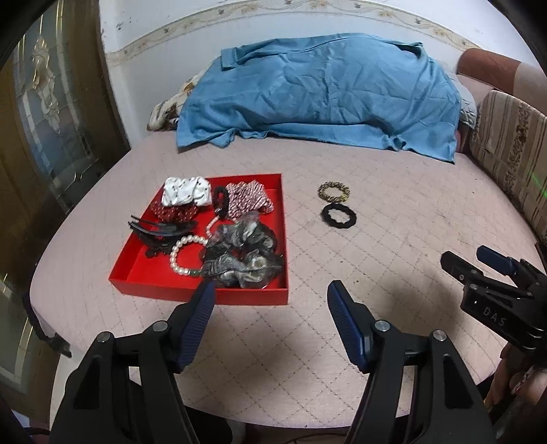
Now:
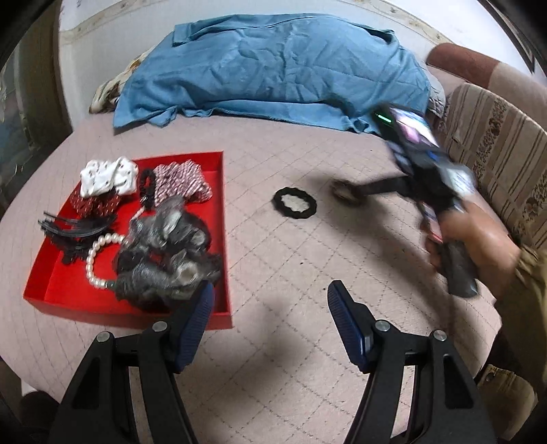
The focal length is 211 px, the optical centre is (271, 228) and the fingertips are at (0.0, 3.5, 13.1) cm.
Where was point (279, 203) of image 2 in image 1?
[327, 216]
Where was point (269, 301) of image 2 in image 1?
[316, 287]
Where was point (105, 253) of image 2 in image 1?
[187, 249]
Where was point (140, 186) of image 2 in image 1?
[213, 200]
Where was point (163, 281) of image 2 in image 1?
[240, 266]
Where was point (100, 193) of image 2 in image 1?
[182, 204]
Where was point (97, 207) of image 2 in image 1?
[178, 214]
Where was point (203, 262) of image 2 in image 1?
[270, 259]
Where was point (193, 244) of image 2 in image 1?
[264, 246]
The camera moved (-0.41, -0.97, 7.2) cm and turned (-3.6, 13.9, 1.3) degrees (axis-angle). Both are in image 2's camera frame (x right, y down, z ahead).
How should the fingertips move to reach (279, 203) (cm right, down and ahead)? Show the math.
Match in image 1: (327, 216)
Lens distortion: small
With the camera's turn undone = (327, 216) rotated by (3.6, -13.9, -1.3) degrees = (274, 203)
Parallax in x = 274 - 279 = -5 px, too small to triangulate
Depth ≈ 26.3 cm
Right of the camera = (x - centre x) * depth / focal length = (279 - 271) * 26.3 / 211 = 1.0 cm
Down from the camera = (y - centre y) * depth / focal length = (203 - 228) * 26.3 / 211 = -3.1 cm
From the fingertips = (right, down, depth) - fingertips = (1.0, -3.1, 26.3) - (0.0, 3.5, 13.1) = (1.0, -6.6, 13.2) cm
Would the fingertips close on that exact spot? no
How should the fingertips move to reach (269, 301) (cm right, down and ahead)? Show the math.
Match in image 1: (316, 287)
Lens distortion: small
With the camera's turn undone = (316, 287) rotated by (3.6, -13.9, -1.3) degrees = (265, 271)
Parallax in y = 271 - 301 = -30 px
Pixels from centre = 271 - 228 = 43 px
Depth = (focal length * move down - pixels from centre * move ahead) / parallax = (211 * (-0.97) - 43 * 7.2) / (-30) = (-204.67 - 309.6) / (-30) = -514.27 / (-30) = 17.1 cm
Right of the camera ≈ -0.2 cm
Down from the camera ≈ 6.2 cm
From the fingertips = (right, down, depth) - fingertips = (-0.2, 6.2, 17.1) - (0.0, 3.5, 13.1) = (-0.2, 2.7, 4.0) cm
Would the fingertips close on that exact spot? no
